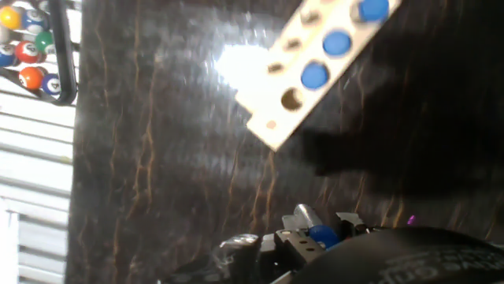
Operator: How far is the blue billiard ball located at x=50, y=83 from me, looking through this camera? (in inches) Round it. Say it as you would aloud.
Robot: sixteen inches
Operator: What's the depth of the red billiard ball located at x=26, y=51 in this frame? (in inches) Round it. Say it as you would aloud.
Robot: sixteen inches
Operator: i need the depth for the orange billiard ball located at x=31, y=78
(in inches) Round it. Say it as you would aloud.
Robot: sixteen inches
